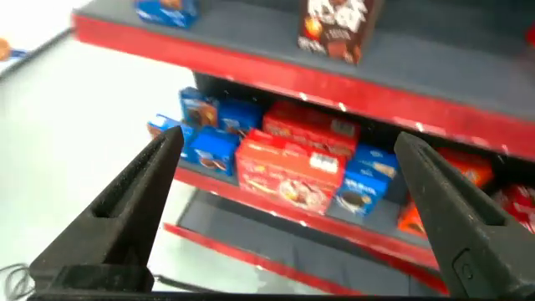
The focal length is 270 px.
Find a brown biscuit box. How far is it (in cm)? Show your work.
Location: (337, 25)
Opposite edges: (300, 25), (371, 32)
Size in the image = sqrt((371 - 300)^2 + (32 - 25)^2) = 71 px
Physical size ≈ 9.4 cm
Depth = focal length * physical size / size in the image = 270 * 9.4 / 71 = 35.7 cm
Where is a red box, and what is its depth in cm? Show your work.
Location: (290, 172)
Opposite edges: (236, 155), (337, 187)
Size in the image = sqrt((337 - 236)^2 + (187 - 155)^2) = 106 px
Physical size ≈ 23.5 cm
Depth = focal length * physical size / size in the image = 270 * 23.5 / 106 = 59.9 cm
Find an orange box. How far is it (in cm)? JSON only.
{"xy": [472, 165], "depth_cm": 57.9}
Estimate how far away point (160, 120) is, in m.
0.786
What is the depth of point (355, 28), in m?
0.340
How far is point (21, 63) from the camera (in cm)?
169.2
